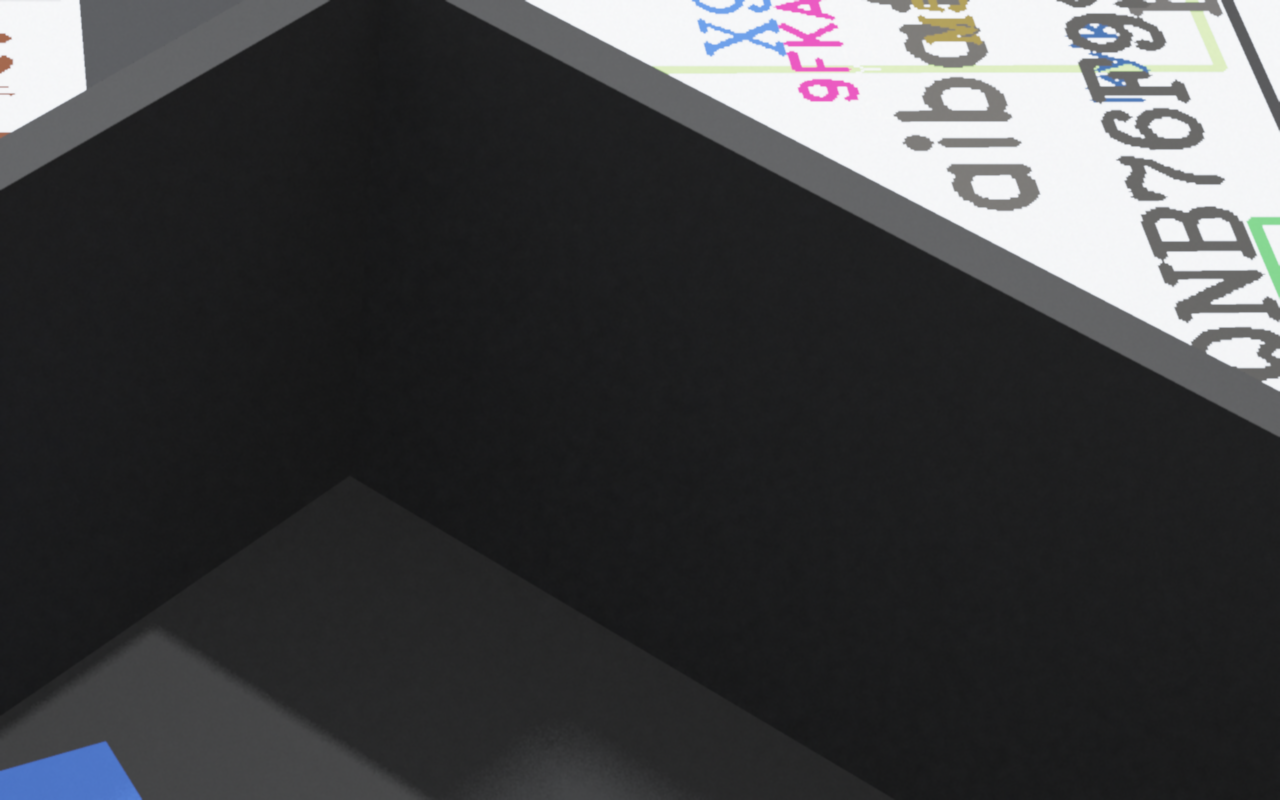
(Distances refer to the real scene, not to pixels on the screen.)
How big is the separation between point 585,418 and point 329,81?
78 mm

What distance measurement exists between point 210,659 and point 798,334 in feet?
0.433

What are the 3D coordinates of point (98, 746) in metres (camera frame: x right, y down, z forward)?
(-0.091, 0.058, 0.728)

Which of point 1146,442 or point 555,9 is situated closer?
point 1146,442

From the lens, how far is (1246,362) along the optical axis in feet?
2.964

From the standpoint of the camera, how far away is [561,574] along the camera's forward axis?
2.673 feet

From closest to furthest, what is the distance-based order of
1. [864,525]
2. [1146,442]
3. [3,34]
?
[1146,442], [864,525], [3,34]

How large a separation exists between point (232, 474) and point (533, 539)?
0.058 m

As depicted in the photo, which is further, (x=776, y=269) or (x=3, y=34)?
(x=3, y=34)

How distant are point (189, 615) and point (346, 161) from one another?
0.091 meters

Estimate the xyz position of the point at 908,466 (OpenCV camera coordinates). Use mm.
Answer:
(46, 11, 743)

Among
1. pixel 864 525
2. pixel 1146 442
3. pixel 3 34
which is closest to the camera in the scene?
pixel 1146 442

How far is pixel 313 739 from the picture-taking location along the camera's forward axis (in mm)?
782

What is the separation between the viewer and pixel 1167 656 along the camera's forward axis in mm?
725

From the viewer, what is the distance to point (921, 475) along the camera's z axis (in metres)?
0.742

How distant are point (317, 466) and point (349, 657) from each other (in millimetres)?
47

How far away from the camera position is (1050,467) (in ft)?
2.369

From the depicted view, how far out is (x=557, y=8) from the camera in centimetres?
98.4

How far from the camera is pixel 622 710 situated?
796 mm

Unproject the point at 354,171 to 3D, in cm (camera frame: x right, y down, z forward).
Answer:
(-5.2, -4.2, 79.2)

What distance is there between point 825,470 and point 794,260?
0.135 ft

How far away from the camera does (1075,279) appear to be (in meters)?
0.921

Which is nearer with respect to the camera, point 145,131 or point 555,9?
point 145,131
